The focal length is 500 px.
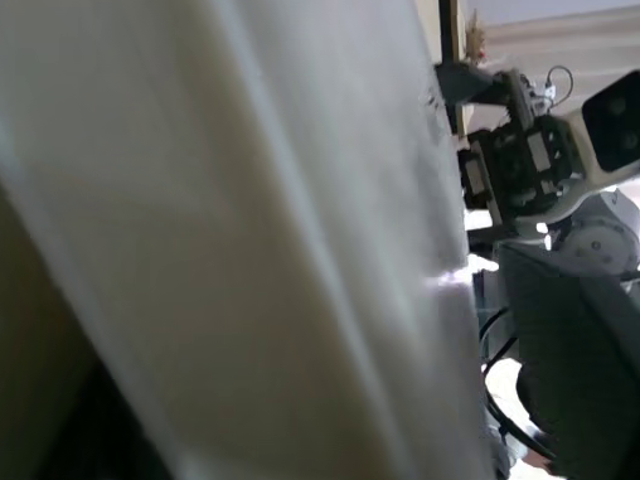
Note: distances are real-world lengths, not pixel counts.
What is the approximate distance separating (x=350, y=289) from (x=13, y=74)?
0.166ft

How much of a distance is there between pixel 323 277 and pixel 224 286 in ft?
0.042

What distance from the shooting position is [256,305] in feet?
0.208

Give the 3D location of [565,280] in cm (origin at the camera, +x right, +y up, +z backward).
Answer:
(3.7, -0.6, -7.5)

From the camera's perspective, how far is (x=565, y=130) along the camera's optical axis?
233mm

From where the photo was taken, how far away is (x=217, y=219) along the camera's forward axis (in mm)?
61

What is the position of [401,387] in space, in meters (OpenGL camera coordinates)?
(0.012, -0.022, -0.075)

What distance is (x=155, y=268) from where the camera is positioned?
62 millimetres

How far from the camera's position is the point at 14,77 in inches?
2.29

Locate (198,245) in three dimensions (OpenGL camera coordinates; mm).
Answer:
(-15, -1, -62)

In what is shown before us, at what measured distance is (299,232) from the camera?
0.211ft

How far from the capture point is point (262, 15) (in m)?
0.068

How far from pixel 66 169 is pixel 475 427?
0.309 feet

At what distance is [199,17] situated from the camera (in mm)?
56

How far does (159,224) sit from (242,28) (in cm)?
2.6

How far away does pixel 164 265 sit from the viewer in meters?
0.062

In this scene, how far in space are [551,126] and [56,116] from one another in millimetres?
231
